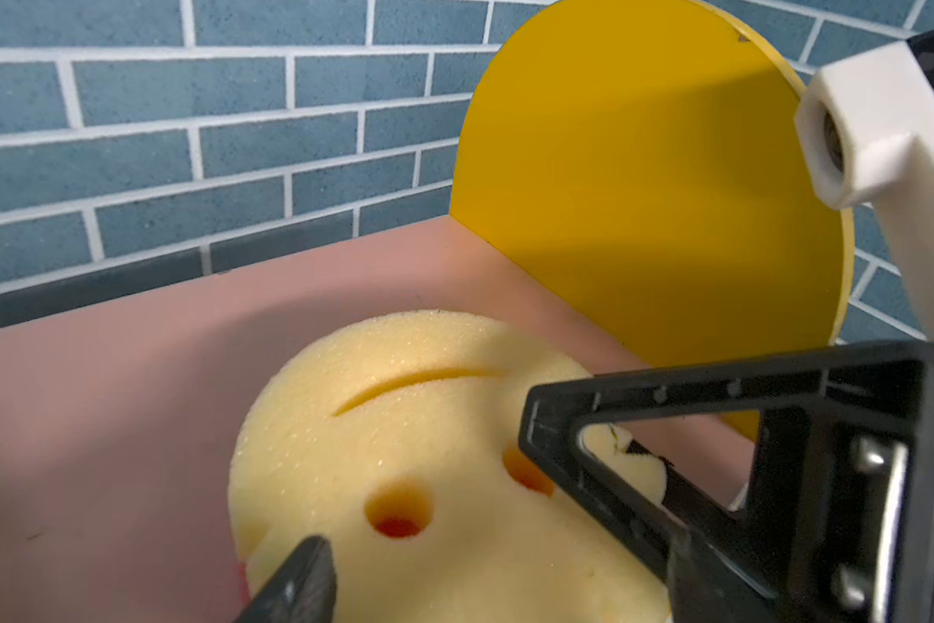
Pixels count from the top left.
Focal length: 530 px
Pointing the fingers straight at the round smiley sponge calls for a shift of 1 mm left and 7 mm down.
